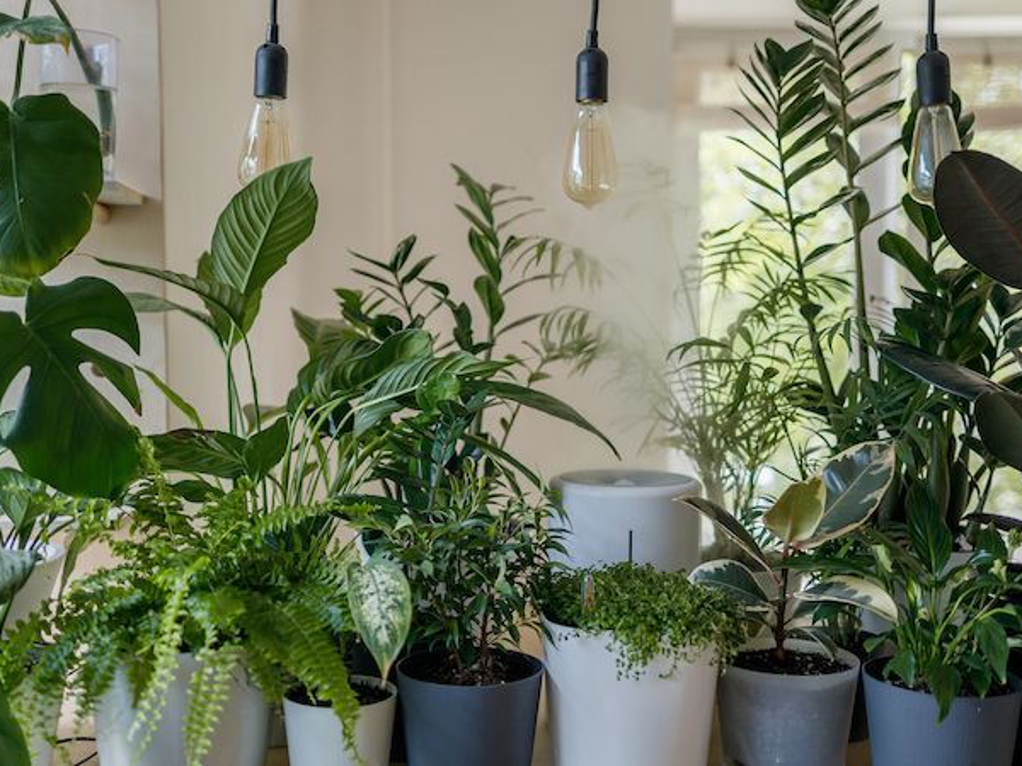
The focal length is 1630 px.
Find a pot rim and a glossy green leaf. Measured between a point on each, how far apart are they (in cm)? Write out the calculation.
Pot rim: pixel (884, 661), depth ≈ 178.4 cm
Glossy green leaf: pixel (55, 385), depth ≈ 157.7 cm
Difference across the image ≈ 90.3 cm
Depth difference = 178.4 − 157.7 = 20.7 cm
Total distance = √(difference across the image² + depth difference²) = √(90.3² + 20.7²) = 92.6 cm
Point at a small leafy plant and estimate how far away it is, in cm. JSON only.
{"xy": [956, 613], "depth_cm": 169.9}
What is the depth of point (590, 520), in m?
1.857
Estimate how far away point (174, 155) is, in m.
2.535
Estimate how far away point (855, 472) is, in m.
1.707
